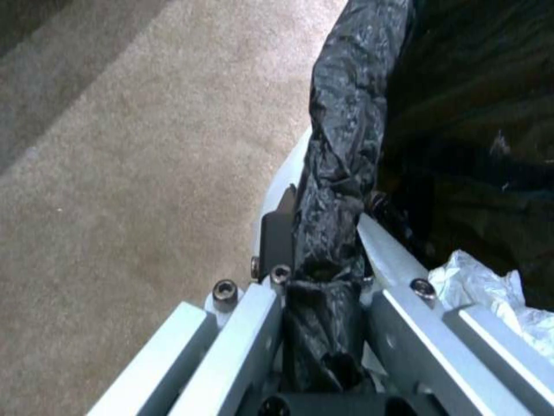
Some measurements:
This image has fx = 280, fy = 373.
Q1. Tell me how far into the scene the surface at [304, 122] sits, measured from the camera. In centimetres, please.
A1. 60.9 centimetres

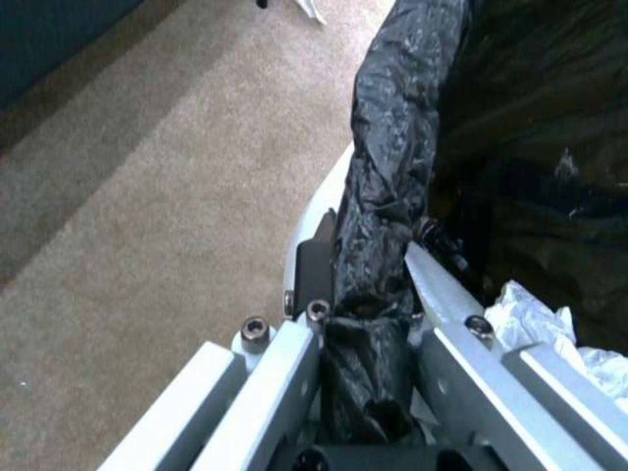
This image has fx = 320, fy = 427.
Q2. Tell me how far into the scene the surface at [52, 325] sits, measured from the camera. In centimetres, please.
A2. 40.3 centimetres

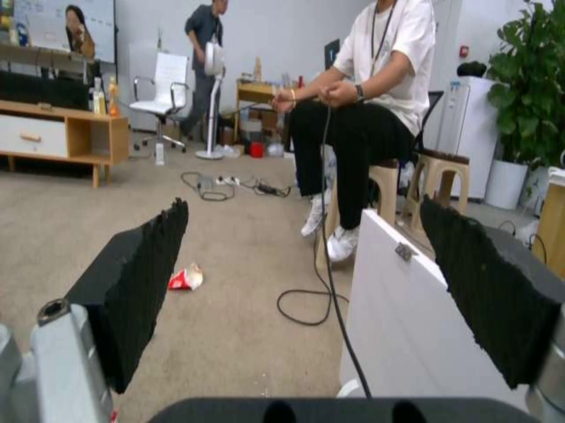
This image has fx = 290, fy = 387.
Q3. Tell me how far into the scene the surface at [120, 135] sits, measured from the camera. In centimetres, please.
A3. 215.0 centimetres

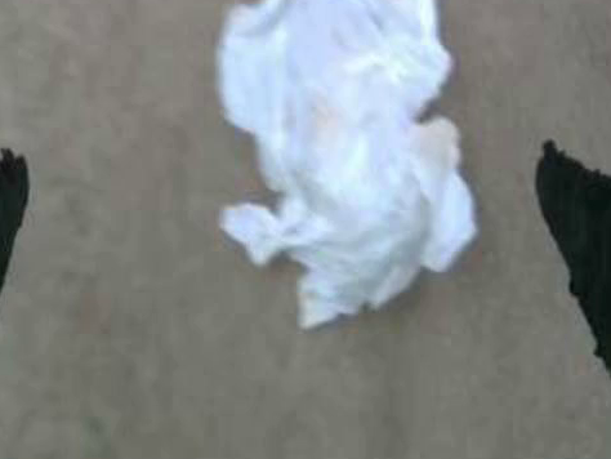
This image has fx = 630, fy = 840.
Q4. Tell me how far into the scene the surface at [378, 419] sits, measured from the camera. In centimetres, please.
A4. 25.4 centimetres

